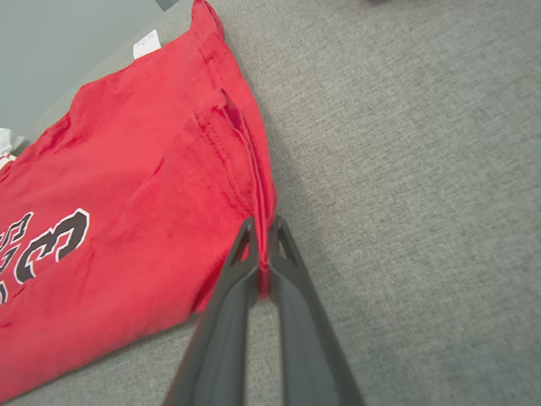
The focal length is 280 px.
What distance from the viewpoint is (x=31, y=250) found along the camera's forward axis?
0.651 ft

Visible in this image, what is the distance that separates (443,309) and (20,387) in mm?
234

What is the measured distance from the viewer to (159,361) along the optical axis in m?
0.134

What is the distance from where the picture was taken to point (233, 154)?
128mm

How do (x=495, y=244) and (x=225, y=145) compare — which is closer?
(x=495, y=244)

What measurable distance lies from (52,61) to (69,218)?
2.059 feet

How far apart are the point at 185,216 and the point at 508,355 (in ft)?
0.448

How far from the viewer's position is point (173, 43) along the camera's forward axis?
219 millimetres

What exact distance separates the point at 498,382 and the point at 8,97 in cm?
95.1

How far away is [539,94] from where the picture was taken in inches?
4.38

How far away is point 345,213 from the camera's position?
0.124m

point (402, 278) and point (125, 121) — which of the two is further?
point (125, 121)

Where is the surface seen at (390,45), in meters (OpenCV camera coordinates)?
(0.062, -0.082, 0.146)

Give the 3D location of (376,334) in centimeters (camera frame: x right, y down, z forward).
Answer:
(3.9, 4.9, 10.5)

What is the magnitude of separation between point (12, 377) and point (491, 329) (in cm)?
24.7

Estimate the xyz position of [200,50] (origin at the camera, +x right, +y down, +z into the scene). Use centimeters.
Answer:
(-4.8, -10.4, 18.6)

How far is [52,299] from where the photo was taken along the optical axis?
16.1 centimetres

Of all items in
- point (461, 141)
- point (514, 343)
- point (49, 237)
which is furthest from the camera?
point (49, 237)

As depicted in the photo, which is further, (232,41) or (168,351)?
(232,41)

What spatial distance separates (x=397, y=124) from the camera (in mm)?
129

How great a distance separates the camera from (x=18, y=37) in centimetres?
53.3

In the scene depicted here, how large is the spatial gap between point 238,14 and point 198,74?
8.3cm

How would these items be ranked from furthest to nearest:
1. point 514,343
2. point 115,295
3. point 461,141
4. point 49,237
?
1. point 49,237
2. point 115,295
3. point 461,141
4. point 514,343
